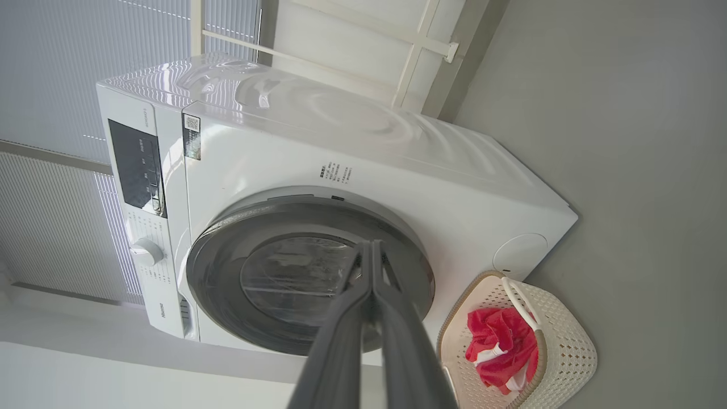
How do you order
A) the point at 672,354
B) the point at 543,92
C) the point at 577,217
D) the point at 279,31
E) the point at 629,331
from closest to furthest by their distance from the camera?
the point at 672,354
the point at 629,331
the point at 577,217
the point at 543,92
the point at 279,31

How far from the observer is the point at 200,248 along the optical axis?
1.489 feet

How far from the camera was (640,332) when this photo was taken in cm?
41.9

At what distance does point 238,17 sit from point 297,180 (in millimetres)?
1006

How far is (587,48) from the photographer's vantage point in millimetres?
623

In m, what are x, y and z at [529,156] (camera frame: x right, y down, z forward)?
(0.470, -0.197, 0.780)

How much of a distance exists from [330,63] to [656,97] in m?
1.062

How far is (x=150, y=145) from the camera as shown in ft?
1.395

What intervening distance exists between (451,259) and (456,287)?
72 millimetres

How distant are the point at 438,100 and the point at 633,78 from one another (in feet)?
2.452

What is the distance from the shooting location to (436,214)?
1.542 feet

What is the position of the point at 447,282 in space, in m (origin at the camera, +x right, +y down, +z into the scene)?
(0.163, 0.107, 0.540)

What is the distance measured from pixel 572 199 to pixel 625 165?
0.119 meters

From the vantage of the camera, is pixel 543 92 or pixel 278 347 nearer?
pixel 278 347

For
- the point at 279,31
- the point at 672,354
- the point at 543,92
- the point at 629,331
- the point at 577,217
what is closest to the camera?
the point at 672,354

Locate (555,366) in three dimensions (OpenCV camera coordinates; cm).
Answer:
(29.8, 21.6, 42.1)

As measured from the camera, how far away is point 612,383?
0.440 m

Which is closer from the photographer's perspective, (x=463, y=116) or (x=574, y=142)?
(x=574, y=142)

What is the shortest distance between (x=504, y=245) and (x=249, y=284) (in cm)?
47.4

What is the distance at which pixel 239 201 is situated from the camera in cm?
45.7

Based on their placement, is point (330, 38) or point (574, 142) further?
point (330, 38)

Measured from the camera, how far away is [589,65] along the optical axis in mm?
625

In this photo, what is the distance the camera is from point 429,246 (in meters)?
0.501
